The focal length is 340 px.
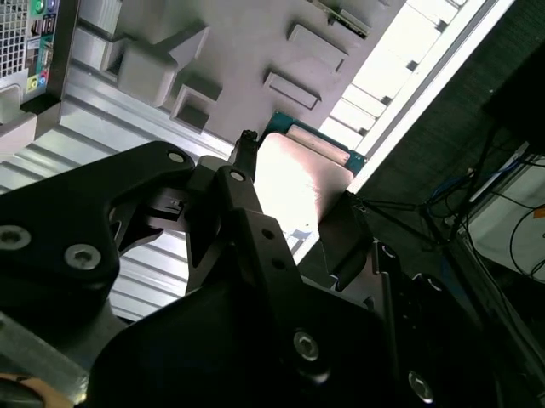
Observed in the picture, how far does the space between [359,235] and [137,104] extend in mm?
311

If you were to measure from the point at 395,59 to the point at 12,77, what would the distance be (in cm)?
33.7

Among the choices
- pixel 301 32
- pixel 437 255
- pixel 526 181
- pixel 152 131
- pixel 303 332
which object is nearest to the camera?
pixel 303 332

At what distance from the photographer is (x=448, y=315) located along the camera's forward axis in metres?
0.098

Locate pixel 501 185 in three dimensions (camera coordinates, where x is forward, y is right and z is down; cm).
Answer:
(119.7, 82.4, -6.0)

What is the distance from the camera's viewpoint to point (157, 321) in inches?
2.44

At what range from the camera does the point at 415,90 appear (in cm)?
34.0

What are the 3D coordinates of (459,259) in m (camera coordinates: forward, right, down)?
(1.044, 0.586, 0.179)

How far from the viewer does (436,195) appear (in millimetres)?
1264

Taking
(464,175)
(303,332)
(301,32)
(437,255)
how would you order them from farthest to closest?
(437,255) → (464,175) → (301,32) → (303,332)

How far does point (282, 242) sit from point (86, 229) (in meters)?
0.044

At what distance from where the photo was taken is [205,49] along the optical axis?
31.8 centimetres

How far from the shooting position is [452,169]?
4.339ft

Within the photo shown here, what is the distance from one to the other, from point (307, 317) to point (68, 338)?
44 millimetres

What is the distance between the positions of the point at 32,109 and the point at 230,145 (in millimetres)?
190

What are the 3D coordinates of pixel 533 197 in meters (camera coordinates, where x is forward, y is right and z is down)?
(1.219, 0.958, -0.017)

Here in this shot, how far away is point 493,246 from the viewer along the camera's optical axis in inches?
53.54

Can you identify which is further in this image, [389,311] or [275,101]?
[275,101]

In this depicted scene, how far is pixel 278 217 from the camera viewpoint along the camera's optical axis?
154 millimetres

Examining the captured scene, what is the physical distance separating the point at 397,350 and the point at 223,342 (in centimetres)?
3.7

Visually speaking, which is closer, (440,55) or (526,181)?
(440,55)

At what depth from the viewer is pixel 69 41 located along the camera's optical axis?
304 millimetres

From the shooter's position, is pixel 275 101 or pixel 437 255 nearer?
pixel 275 101
